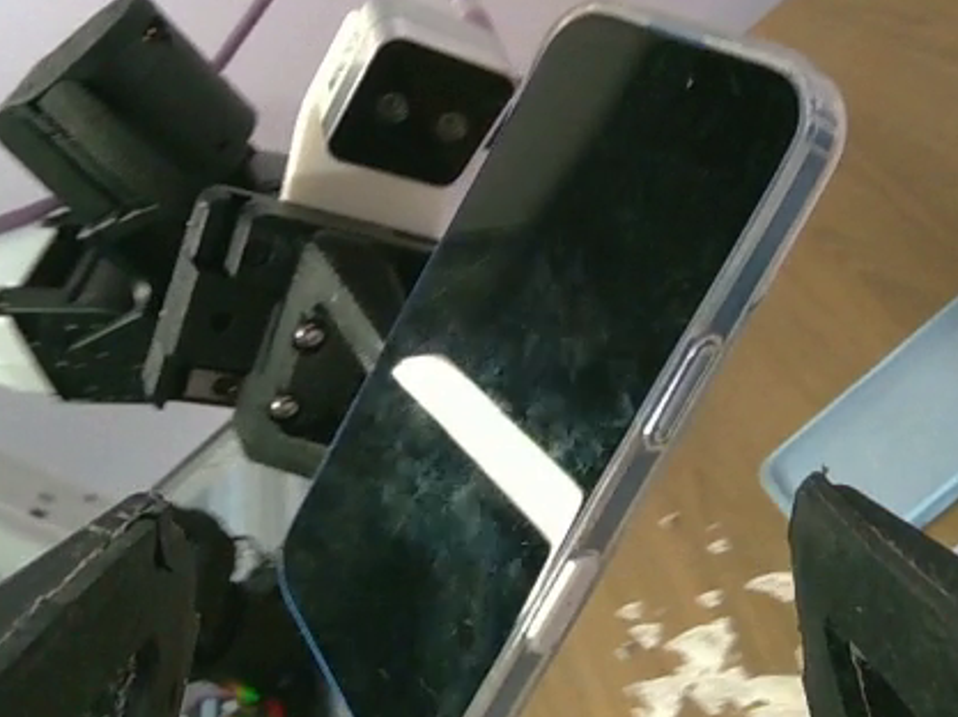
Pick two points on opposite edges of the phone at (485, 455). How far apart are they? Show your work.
Real span ≈ 14.4 cm
Endpoints: (345, 697), (727, 40)
Span in pixels = √((727 - 345)² + (697 - 40)²) = 760 px
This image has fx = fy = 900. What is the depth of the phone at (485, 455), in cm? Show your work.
Depth = focal length · real span / span in pixels = 900 · 14.4 / 760 = 17.1 cm
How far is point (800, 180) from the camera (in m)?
0.138
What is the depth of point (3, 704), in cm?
6.1
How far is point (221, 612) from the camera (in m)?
0.549
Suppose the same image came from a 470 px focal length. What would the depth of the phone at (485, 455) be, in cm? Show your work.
Depth = focal length · real span / span in pixels = 470 · 14.4 / 760 = 8.9 cm
